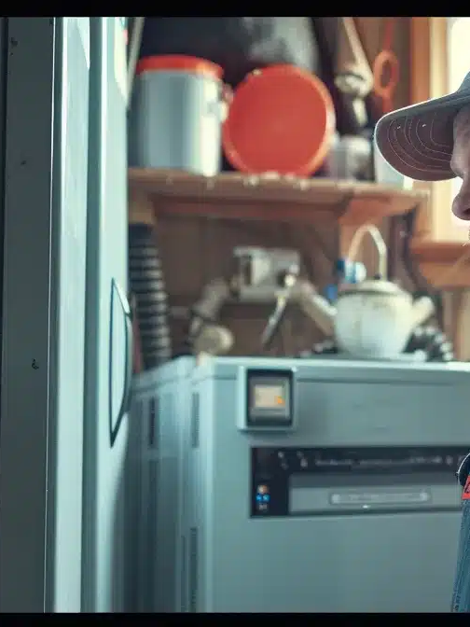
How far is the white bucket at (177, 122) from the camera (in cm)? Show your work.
Opposite edges: (179, 54), (179, 170)
Physical size ~ 25.3 cm
Apparent size = 170 - 54 = 116 px
Focal length ~ 1260 px
Distance = focal length * physical size / apparent size = 1260 * 25.3 / 116 = 274.8 cm
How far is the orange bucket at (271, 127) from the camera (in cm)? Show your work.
Opposite edges: (223, 122), (335, 122)
Physical size ~ 25.8 cm
Apparent size = 335 - 223 = 112 px
Distance = focal length * physical size / apparent size = 1260 * 25.8 / 112 = 290.2 cm
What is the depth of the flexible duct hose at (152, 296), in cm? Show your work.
Opposite edges: (135, 222), (159, 365)
Physical size ~ 32.7 cm
Apparent size = sqrt((159 - 135)**2 + (365 - 222)**2) = 145 px
Distance = focal length * physical size / apparent size = 1260 * 32.7 / 145 = 284.2 cm
